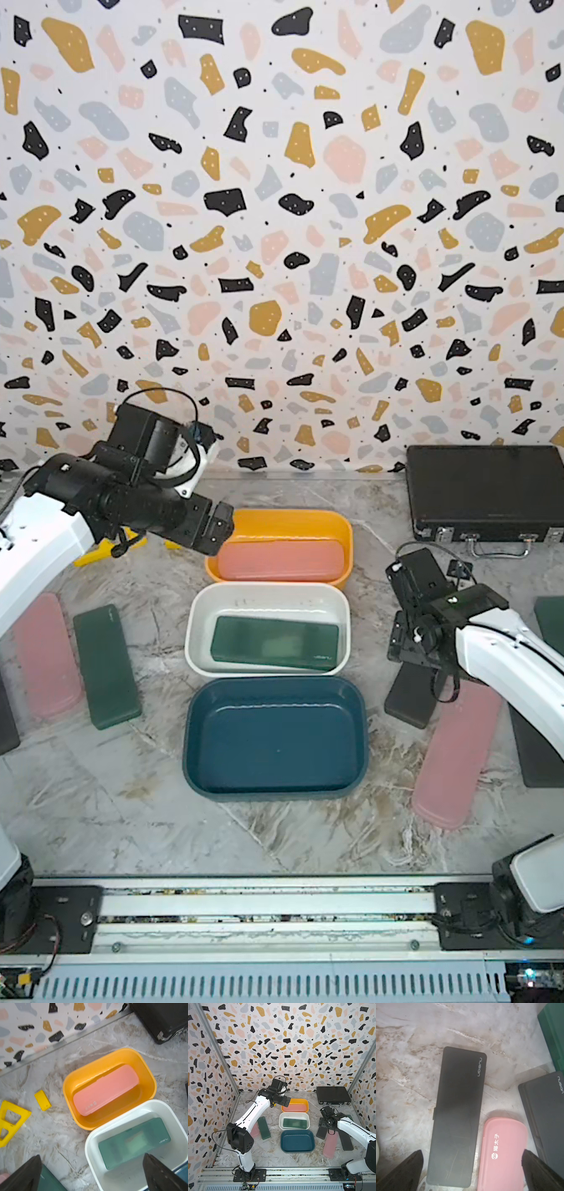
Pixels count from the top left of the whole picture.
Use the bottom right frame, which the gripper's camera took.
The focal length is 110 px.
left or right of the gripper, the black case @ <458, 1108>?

Pretty sure it's left.

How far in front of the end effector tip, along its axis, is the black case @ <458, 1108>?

Approx. 2.9 inches.

